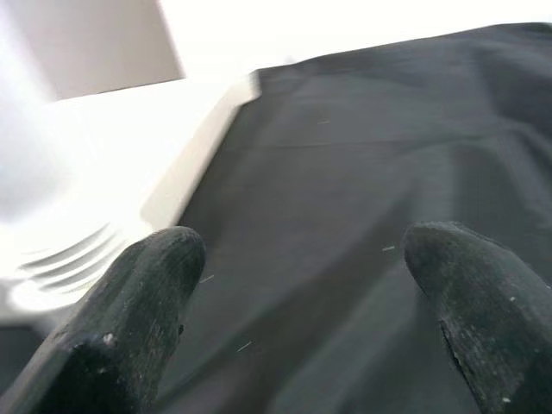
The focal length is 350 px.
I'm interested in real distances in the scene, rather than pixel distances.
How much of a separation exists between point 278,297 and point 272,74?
413 mm

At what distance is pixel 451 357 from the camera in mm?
86

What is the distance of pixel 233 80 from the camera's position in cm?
39.5

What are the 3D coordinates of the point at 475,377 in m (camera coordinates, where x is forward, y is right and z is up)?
(0.070, 0.041, -0.036)

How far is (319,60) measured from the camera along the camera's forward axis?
0.503m

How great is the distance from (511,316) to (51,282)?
0.167 metres

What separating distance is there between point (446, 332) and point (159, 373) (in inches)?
2.59

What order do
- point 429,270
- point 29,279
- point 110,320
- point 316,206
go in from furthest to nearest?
1. point 316,206
2. point 29,279
3. point 429,270
4. point 110,320

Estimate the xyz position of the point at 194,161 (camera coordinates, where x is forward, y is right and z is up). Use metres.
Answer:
(0.286, -0.067, 0.033)

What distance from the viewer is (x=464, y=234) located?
8.3 cm

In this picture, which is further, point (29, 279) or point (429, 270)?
point (29, 279)

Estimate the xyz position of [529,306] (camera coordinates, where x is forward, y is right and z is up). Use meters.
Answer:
(0.061, 0.045, -0.018)

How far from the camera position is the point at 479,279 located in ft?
0.230

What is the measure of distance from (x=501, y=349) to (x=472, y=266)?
0.017 metres

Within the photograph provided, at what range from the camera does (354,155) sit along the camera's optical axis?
0.905 feet

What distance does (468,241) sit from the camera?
7.9 cm

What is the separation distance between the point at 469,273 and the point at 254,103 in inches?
14.85

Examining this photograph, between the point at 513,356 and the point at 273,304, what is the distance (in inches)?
4.53

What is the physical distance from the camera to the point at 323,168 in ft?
0.877

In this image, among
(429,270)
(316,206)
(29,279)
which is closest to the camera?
(429,270)

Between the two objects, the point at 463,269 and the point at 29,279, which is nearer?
the point at 463,269

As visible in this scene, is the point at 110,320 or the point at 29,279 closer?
the point at 110,320

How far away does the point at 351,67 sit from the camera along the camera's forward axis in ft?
1.480
